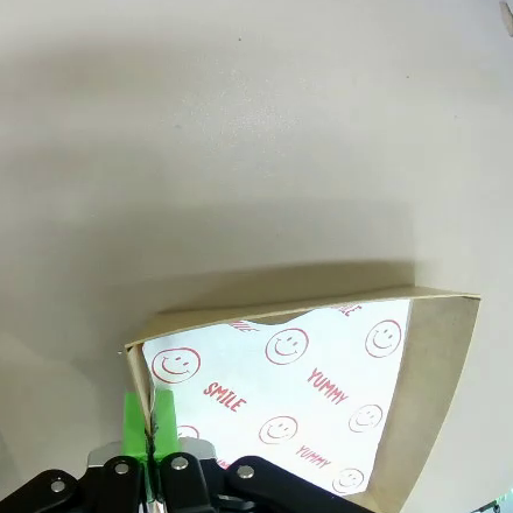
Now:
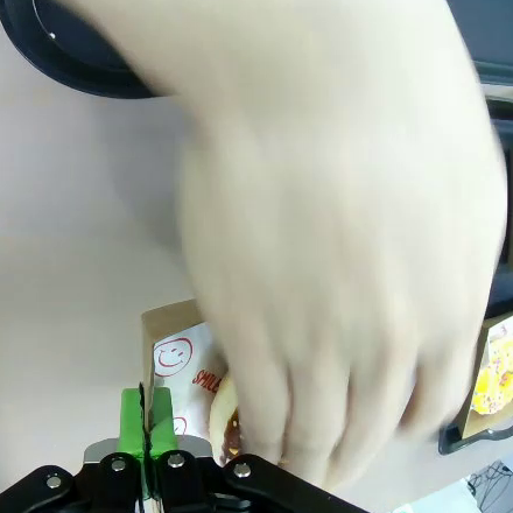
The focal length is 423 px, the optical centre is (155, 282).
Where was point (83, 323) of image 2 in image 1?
[254, 11]
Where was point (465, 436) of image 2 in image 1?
out of view
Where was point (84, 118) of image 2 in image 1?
out of view
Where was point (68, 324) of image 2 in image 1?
[217, 8]
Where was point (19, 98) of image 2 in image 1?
out of view
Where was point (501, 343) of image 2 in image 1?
out of view
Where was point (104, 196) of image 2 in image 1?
out of view
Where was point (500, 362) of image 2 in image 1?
out of view
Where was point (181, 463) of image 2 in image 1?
on the gripper
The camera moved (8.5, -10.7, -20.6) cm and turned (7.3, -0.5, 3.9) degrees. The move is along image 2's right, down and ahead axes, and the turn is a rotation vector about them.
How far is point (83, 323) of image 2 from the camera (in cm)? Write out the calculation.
Match in image 1: (254, 11)
Lens distortion: too large to triangulate
Estimated depth ≈ 33.1 cm
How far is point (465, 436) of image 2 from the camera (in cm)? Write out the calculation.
Match in image 1: out of view, so can't triangulate
Estimated depth ≈ 37.1 cm
